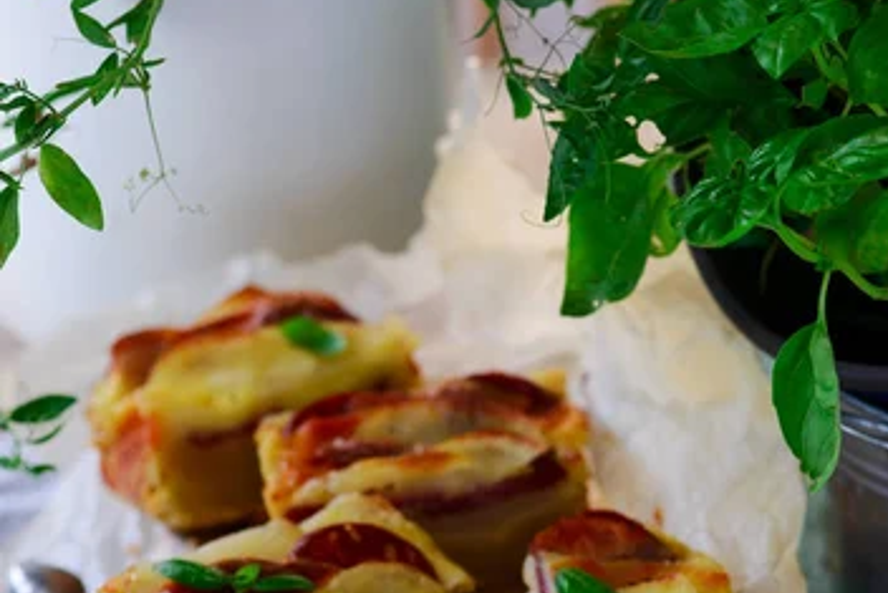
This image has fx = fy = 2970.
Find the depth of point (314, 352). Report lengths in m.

~0.964 meters

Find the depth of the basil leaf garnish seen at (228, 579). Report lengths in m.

~0.840 meters

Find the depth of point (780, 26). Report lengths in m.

~0.709 meters

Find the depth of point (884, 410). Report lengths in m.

~0.839 meters

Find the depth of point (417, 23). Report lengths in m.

~1.074 meters

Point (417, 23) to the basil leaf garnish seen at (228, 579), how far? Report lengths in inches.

~11.9 inches

